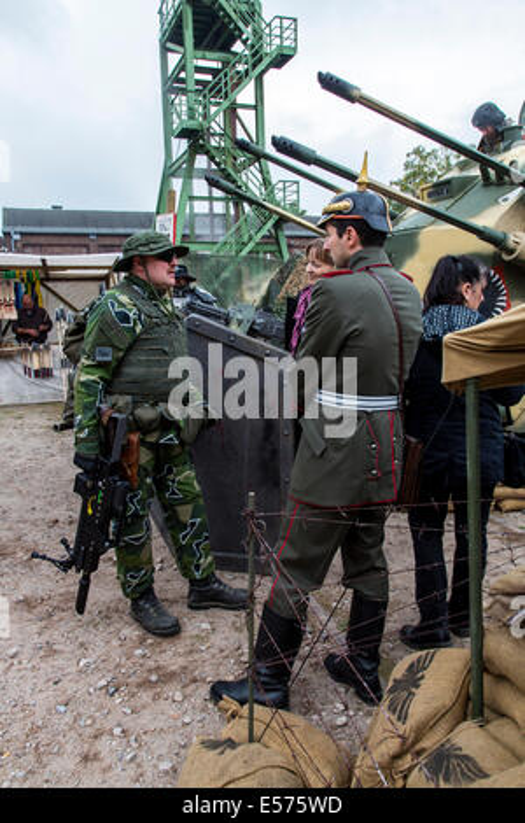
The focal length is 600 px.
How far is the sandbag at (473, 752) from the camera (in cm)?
161.9
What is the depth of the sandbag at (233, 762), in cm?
177.7
